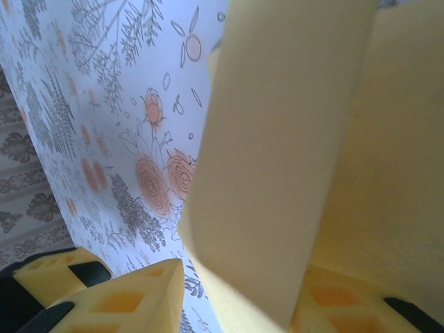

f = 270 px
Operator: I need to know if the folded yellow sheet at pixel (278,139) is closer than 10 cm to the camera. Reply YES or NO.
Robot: YES
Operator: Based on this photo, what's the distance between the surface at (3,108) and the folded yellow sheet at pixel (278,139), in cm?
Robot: My estimate is 69.8 cm.
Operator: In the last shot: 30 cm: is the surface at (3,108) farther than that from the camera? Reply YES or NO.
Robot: YES
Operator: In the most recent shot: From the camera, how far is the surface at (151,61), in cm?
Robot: Looks like 12.7 cm.
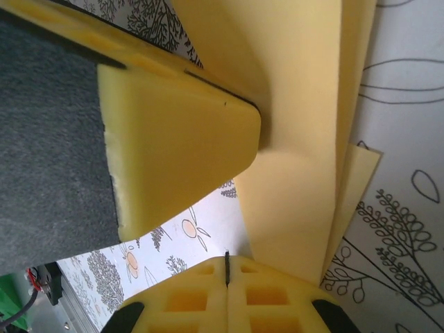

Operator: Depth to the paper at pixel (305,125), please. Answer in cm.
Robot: I'd estimate 6.4 cm.
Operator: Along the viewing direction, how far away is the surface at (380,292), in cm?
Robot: Estimated at 6.4 cm.
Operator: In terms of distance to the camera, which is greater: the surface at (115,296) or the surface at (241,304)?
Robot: I think the surface at (115,296).
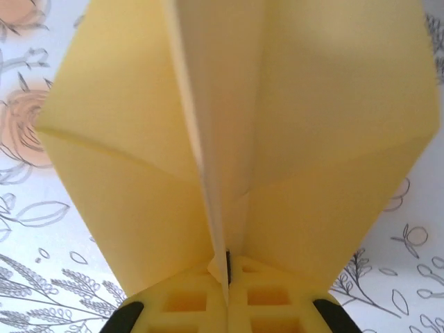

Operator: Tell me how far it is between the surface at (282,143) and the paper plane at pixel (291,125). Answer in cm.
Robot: Around 0.7 cm.
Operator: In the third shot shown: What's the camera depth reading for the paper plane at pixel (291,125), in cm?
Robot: Around 8.7 cm.
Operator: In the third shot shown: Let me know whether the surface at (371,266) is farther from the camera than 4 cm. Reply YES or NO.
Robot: YES
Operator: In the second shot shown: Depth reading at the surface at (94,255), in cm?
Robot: I'd estimate 20.2 cm.
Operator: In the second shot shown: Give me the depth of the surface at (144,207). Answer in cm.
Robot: 5.2 cm or so.
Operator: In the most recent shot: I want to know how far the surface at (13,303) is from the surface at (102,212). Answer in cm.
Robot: 5.6 cm or so.
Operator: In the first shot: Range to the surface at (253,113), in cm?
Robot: Looks like 7.9 cm.
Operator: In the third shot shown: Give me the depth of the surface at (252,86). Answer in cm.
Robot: It's roughly 8.7 cm from the lens.
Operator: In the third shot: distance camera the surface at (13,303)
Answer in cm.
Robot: Roughly 10.5 cm.
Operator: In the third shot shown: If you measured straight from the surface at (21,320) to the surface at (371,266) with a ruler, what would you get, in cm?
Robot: Just about 13.6 cm.
